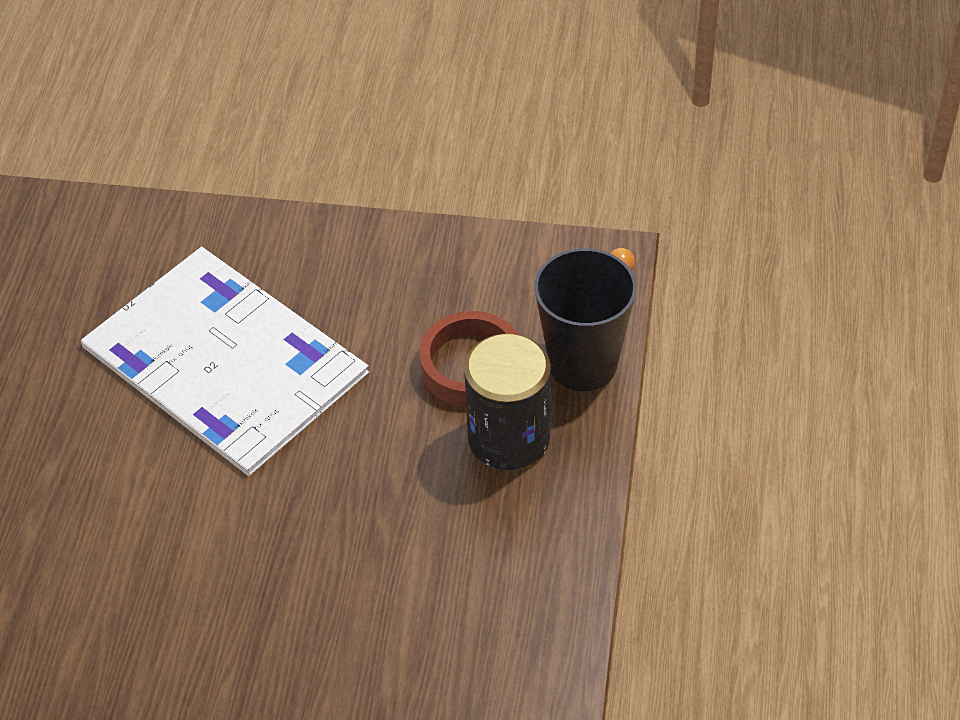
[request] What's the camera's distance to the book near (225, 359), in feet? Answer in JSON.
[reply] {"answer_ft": 5.7}
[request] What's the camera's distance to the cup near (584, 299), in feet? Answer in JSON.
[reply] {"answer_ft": 5.6}
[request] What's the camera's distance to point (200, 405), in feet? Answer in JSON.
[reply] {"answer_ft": 5.6}
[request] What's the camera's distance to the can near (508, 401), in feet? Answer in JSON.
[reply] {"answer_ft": 5.2}
